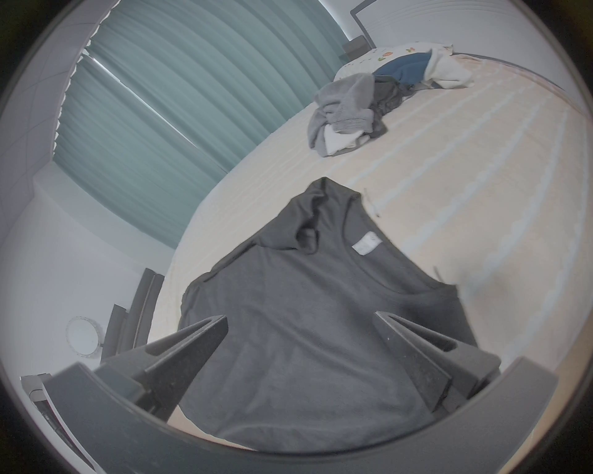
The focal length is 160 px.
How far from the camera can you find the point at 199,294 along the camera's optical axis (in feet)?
1.35

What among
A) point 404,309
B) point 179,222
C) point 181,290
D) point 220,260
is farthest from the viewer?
point 179,222

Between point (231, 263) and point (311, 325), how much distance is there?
26.7 centimetres

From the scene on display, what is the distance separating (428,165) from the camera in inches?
7.35

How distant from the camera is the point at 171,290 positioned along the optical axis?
0.65m

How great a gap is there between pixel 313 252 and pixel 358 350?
141 mm

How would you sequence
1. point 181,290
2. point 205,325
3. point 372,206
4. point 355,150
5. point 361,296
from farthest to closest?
point 181,290 → point 355,150 → point 372,206 → point 361,296 → point 205,325

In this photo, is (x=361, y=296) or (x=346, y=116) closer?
(x=361, y=296)

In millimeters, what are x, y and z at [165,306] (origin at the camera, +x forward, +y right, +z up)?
(611, -639, -340)

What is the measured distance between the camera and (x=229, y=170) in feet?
5.08

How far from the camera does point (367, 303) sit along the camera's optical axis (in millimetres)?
158

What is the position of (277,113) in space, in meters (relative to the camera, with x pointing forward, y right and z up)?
(1.226, -0.167, 1.116)

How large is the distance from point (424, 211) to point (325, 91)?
37.1 cm

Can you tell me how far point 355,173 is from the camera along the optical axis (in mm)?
278

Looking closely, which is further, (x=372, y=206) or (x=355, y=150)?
(x=355, y=150)

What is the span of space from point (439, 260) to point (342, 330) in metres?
0.13

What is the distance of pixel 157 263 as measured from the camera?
6.403 feet

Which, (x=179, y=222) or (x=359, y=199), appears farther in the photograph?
(x=179, y=222)

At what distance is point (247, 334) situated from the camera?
0.23 meters

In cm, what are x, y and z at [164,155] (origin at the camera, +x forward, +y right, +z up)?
(128.3, -139.2, 86.0)

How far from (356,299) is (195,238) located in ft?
2.88

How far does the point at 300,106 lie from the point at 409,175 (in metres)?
1.49

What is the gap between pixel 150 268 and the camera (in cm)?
181.0
